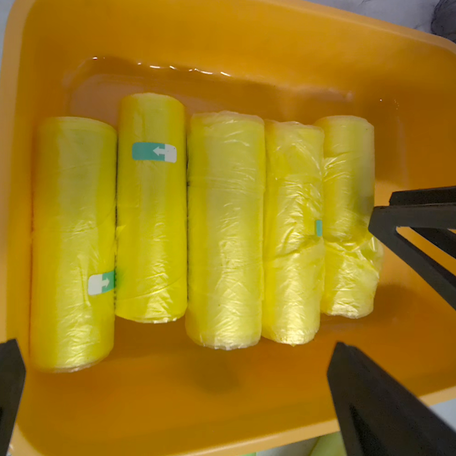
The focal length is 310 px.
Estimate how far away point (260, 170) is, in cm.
18.3
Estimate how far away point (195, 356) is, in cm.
21.6
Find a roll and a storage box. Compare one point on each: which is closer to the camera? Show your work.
Roll: at (73, 157), depth ~ 15.0 cm
Storage box: at (116, 27), depth ~ 19.4 cm
Comparison: 15.0 < 19.4
Answer: roll
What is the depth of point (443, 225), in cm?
17.9
